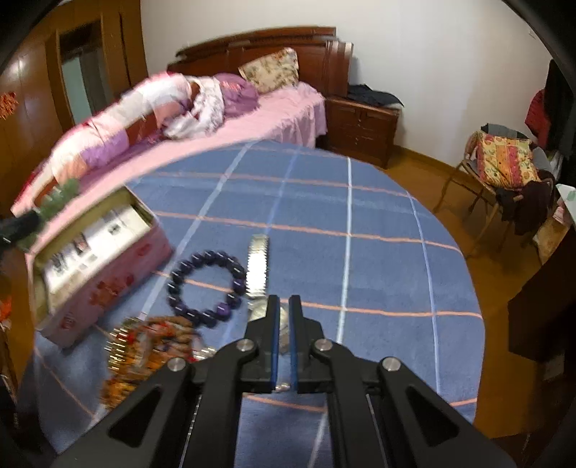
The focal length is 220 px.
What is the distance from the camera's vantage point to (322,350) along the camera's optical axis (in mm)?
71

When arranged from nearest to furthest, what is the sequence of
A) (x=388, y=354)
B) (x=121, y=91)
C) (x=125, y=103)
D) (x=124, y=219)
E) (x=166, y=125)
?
(x=388, y=354), (x=124, y=219), (x=125, y=103), (x=166, y=125), (x=121, y=91)

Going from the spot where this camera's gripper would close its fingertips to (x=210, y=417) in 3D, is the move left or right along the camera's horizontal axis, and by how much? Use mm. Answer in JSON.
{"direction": "left", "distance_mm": 19}

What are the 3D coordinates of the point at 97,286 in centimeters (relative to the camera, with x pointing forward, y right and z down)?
(15.9, -18.2, 4.0)

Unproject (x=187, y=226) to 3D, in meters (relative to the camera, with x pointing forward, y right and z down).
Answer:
(0.260, -0.117, -0.024)

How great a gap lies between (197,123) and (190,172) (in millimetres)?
677

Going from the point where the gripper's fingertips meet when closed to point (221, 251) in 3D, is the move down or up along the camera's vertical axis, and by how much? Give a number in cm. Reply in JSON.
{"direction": "up", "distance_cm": 3.1}

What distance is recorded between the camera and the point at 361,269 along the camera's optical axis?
0.208 metres

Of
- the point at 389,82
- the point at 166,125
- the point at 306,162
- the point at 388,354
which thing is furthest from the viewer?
the point at 389,82

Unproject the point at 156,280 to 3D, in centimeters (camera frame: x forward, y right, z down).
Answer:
(20.8, -13.3, 3.7)

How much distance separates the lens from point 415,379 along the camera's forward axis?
0.050m

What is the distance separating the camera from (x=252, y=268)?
0.209m

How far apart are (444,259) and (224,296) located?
0.788ft

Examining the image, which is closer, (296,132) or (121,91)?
(296,132)

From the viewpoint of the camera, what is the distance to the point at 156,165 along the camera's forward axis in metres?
0.686

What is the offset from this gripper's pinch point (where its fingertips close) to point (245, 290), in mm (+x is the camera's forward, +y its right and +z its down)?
(67, -33, 4)

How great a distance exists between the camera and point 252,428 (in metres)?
0.120

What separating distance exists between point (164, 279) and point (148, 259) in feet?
0.093

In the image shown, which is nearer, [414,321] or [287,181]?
[414,321]

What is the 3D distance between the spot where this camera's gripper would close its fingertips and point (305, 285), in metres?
0.076

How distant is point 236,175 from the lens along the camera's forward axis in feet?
1.051

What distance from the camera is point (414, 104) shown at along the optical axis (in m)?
1.288

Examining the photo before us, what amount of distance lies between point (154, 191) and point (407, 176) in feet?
5.416

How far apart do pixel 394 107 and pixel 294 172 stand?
1497 millimetres

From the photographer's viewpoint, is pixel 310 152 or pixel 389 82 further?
pixel 389 82

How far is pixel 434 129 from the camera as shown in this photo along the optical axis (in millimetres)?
1341

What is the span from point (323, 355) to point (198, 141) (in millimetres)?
949
